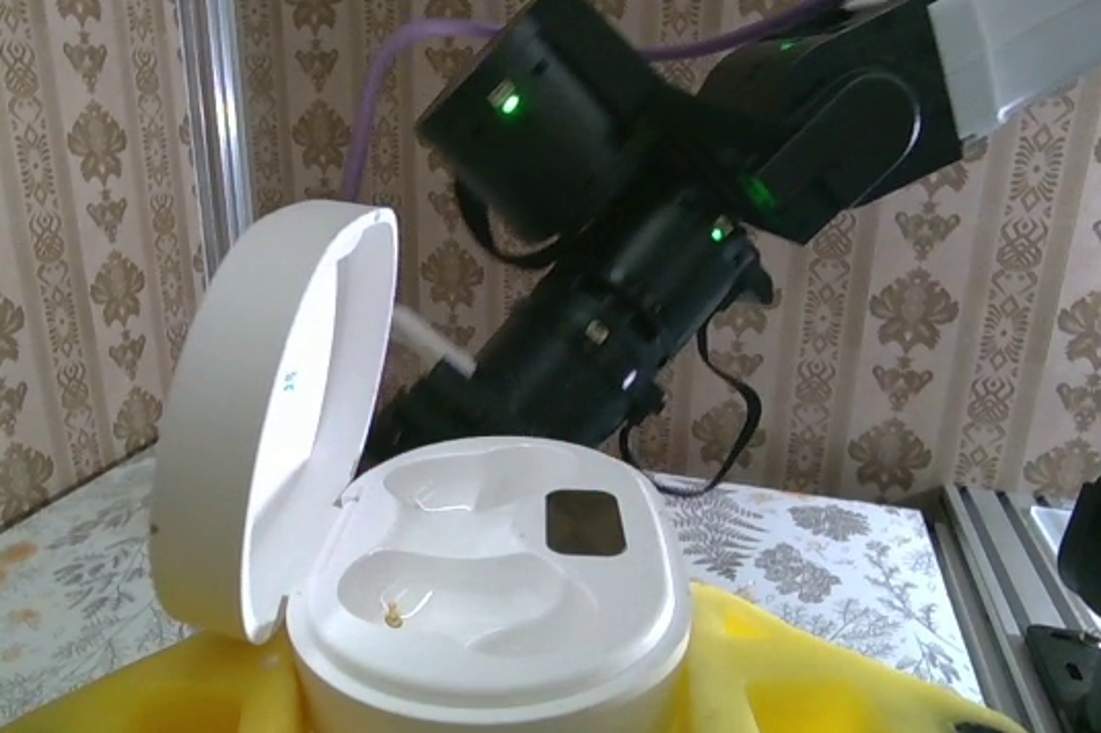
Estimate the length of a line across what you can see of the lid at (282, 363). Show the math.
Physical span ≈ 4.3 cm
Endpoints: (205, 627), (329, 203)
Span in pixels = √((329 - 205)² + (627 - 203)²) = 442 px
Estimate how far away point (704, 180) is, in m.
0.27
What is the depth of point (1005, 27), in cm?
26.5
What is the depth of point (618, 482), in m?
0.09
